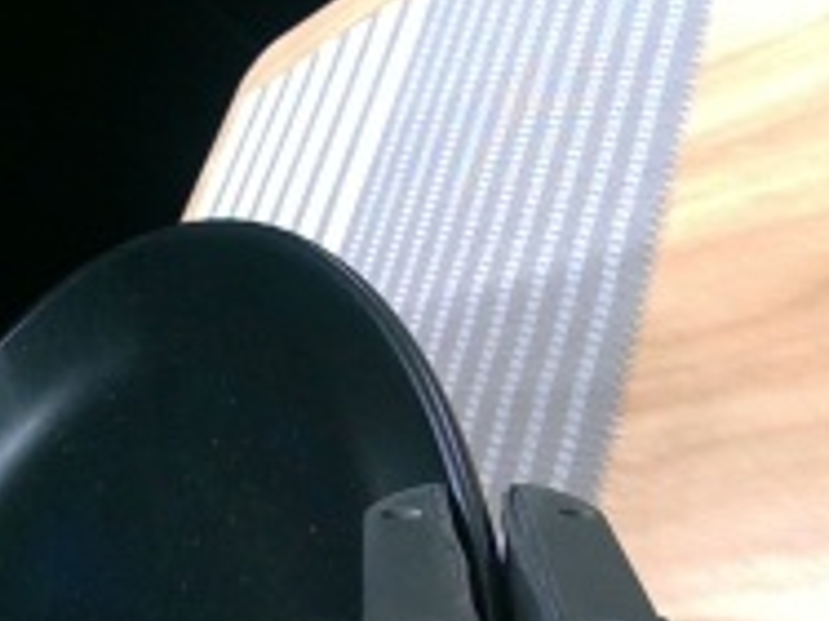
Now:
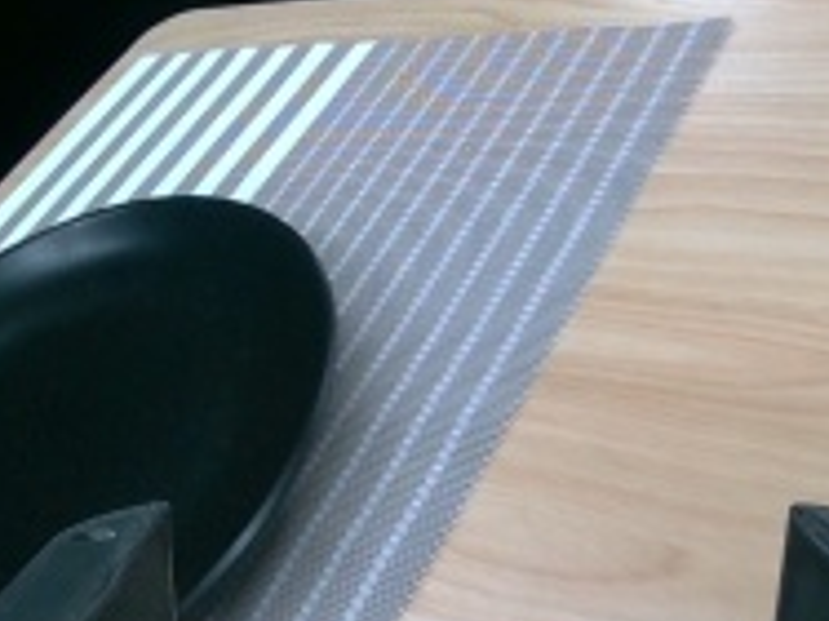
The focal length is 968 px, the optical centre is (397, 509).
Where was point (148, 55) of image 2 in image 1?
[250, 94]
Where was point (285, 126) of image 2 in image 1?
[381, 88]
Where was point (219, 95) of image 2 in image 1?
[318, 96]
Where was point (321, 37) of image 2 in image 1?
[387, 0]
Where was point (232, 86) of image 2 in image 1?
[327, 83]
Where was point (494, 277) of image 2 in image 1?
[606, 107]
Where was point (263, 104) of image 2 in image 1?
[357, 82]
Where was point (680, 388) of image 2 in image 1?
[819, 106]
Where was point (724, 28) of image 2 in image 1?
out of view
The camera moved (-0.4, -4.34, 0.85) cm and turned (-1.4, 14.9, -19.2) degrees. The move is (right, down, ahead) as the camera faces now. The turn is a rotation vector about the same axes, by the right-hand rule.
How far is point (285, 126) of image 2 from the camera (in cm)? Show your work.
In image 1: (381, 88)
Lens distortion: small
With the camera's turn undone = (381, 88) rotated by (1.4, -14.9, 19.2) degrees = (277, 28)
Parallax in y = 28 − 126 = -98 px
Pixels from centre = 28 − 509 = -481 px
Depth = (focal length × move down − pixels from centre × move ahead) ÷ parallax = (968 × (-4.34) − (-481) × 0.85) ÷ (-98) = (-4201.12 − (-408.85)) ÷ (-98) = -3792.27 ÷ (-98) = 38.7 cm
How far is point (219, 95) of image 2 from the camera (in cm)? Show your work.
In image 1: (318, 96)
Lens distortion: small
With the camera's turn undone = (318, 96) rotated by (1.4, -14.9, 19.2) degrees = (212, 6)
Parallax in y = 6 − 95 = -89 px
Pixels from centre = 6 − 509 = -503 px
Depth = (focal length × move down − pixels from centre × move ahead) ÷ parallax = (968 × (-4.34) − (-503) × 0.85) ÷ (-89) = (-4201.12 − (-427.55)) ÷ (-89) = -3773.57 ÷ (-89) = 42.4 cm
